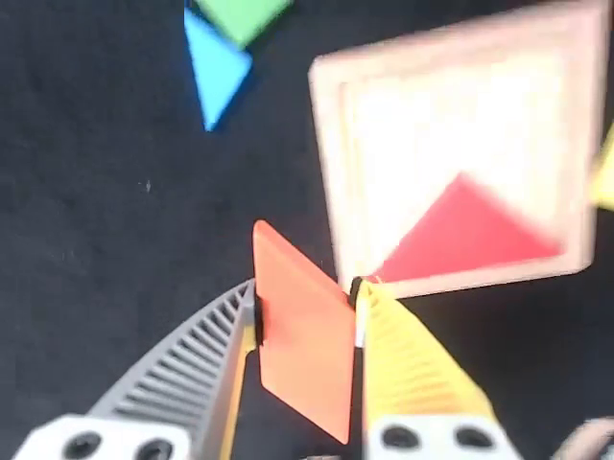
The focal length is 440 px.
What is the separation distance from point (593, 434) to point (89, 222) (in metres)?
0.311

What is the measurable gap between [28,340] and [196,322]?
19.8cm

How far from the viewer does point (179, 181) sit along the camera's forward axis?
209 mm

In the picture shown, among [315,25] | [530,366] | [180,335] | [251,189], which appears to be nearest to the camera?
[180,335]

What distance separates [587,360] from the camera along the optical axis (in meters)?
0.241

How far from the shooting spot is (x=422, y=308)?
0.760ft

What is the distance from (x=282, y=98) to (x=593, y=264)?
173 millimetres

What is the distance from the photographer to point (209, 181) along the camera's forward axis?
208mm

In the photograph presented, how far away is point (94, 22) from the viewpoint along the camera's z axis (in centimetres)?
18.3

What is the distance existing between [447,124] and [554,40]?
0.169 feet

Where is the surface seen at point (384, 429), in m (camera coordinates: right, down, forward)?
(0.015, 0.035, 0.074)

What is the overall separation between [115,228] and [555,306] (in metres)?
0.230

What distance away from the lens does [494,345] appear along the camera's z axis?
239mm

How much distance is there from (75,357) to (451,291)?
0.214 m

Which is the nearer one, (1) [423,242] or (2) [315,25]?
(2) [315,25]

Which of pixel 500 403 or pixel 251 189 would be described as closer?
pixel 251 189

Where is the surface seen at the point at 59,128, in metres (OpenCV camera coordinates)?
(-0.109, -0.044, 0.201)

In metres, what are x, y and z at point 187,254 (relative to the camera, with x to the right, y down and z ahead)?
(-0.056, 0.015, 0.224)

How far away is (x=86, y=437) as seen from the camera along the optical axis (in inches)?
2.83

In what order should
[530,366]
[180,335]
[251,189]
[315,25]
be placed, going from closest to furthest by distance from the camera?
1. [180,335]
2. [315,25]
3. [251,189]
4. [530,366]

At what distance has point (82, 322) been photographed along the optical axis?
243 millimetres

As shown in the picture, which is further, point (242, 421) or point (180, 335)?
point (242, 421)

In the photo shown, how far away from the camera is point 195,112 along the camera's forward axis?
0.642ft
